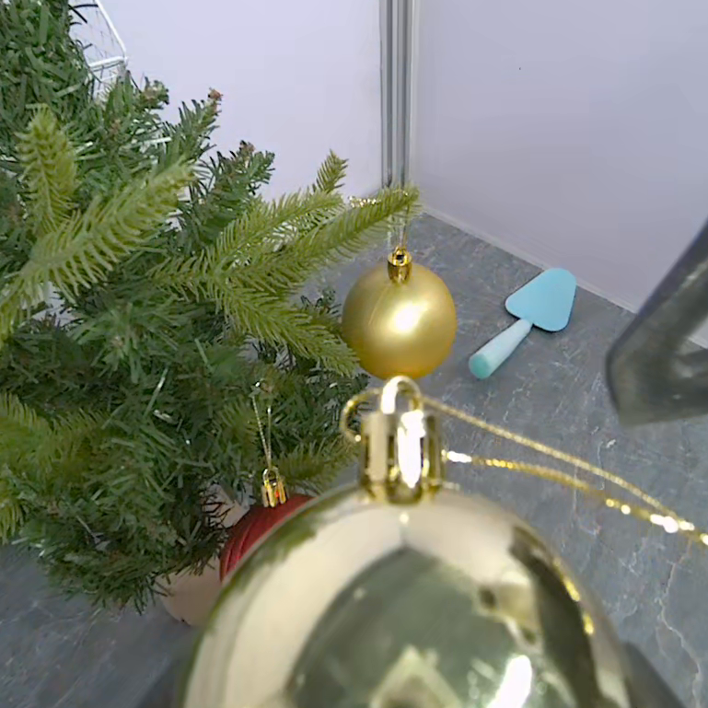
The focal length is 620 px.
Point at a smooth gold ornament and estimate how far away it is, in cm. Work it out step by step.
Position in the image: (398, 321)
Endpoints: (363, 275), (437, 366)
Size in the image = sqrt((437 - 363)**2 + (366 - 275)**2) = 117 px
Real size ~ 5.4 cm
Depth = focal length * real size / size in the image = 620 * 5.4 / 117 = 28.6 cm
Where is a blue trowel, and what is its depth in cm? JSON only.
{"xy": [539, 302], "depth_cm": 71.5}
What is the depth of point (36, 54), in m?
0.24
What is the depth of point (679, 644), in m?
0.45
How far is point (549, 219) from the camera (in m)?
0.80
